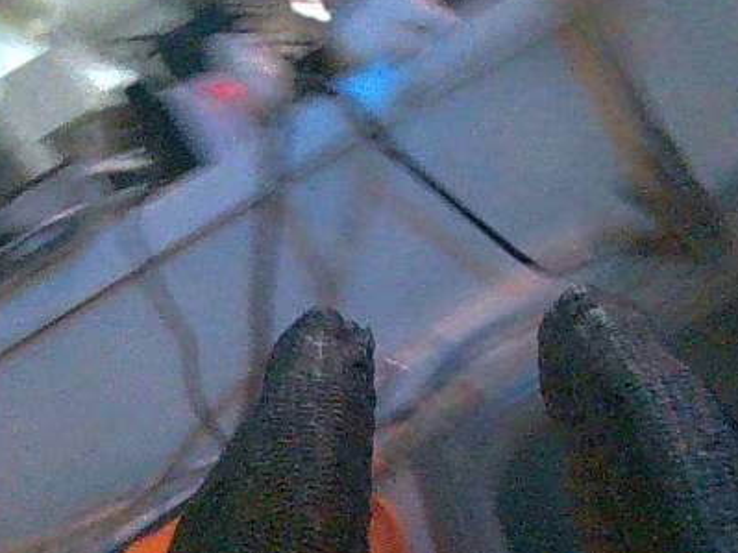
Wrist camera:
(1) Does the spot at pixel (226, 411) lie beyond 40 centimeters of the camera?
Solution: Yep
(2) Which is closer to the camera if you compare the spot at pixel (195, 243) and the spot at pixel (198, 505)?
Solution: The spot at pixel (198, 505)
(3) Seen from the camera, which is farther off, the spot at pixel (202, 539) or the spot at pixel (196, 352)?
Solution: The spot at pixel (196, 352)
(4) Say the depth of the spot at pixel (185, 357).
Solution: 54.2 centimeters
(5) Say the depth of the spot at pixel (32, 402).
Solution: 54.4 centimeters
